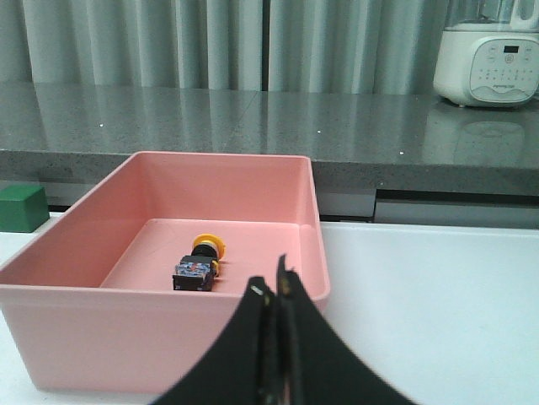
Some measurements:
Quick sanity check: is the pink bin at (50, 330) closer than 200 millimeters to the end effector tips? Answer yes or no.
No
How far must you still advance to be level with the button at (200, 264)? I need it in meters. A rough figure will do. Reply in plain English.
Measured along the approach axis, the fingertips are short of the button at (200, 264) by 0.28 meters.
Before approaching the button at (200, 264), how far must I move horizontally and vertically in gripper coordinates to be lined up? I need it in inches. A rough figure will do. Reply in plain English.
The sideways and vertical offset from the gripper's axis to the button at (200, 264) is 3 inches left and 6 inches down.
